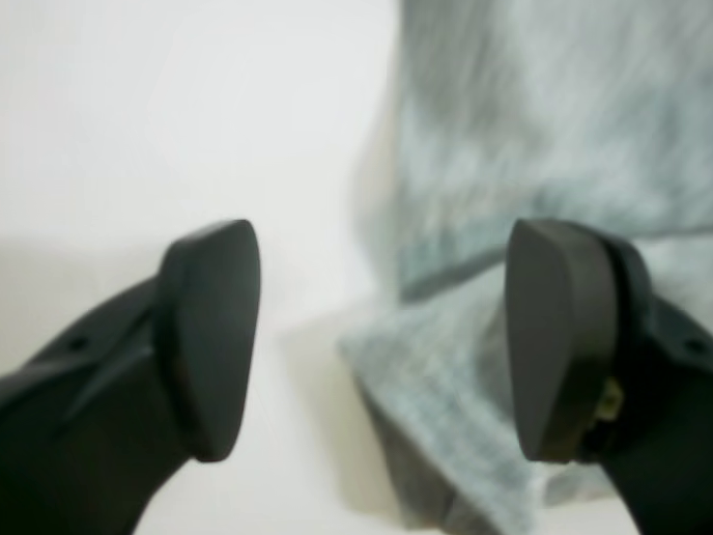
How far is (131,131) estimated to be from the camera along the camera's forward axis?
185mm

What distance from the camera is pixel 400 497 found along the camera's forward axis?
183mm

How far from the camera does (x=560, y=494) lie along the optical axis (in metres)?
0.174

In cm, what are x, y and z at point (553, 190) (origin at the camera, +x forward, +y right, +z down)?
(16.5, 5.9, -2.3)

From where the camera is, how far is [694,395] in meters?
0.068

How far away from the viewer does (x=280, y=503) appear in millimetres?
190

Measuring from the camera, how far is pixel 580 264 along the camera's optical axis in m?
0.082

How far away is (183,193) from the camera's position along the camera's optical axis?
184 millimetres

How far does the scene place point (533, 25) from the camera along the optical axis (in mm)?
163

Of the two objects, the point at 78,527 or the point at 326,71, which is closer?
the point at 78,527

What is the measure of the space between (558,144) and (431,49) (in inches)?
1.84

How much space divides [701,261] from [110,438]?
16.3 centimetres

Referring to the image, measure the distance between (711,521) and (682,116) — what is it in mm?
130

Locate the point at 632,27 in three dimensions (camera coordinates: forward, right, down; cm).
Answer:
(15.9, 8.0, -6.9)

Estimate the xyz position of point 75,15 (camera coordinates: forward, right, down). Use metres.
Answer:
(0.185, -0.087, -0.078)

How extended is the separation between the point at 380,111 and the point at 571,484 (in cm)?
13.1

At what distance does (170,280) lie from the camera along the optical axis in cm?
8.7

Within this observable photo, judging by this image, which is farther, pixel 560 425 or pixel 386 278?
pixel 386 278

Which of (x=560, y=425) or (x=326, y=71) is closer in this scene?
(x=560, y=425)

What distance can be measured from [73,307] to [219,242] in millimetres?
117

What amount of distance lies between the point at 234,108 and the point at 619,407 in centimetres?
14.2
